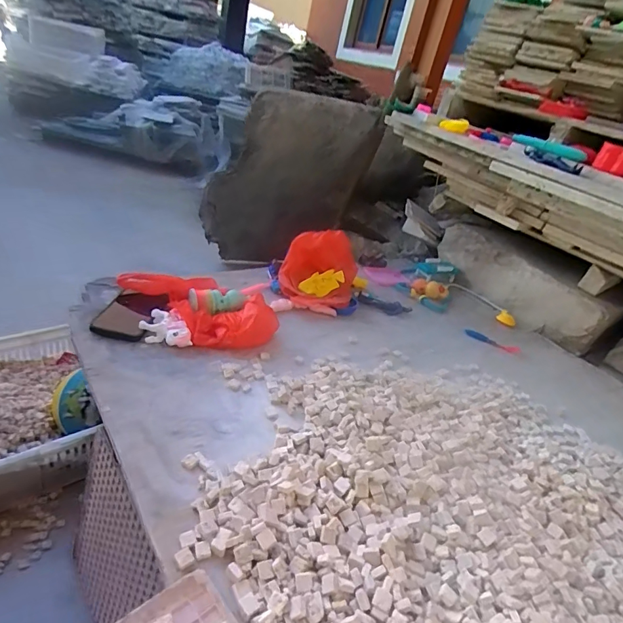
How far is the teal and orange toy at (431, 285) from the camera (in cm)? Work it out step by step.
Edge pixels: (395, 285), (447, 307)
Real span ≈ 14.7 cm
Span in the image = √((447 − 395)² + (307 − 285)²) = 56 px
Focal length ≈ 450 px
Depth = focal length × real span ÷ span in the image = 450 × 14.7 ÷ 56 = 118.1 cm
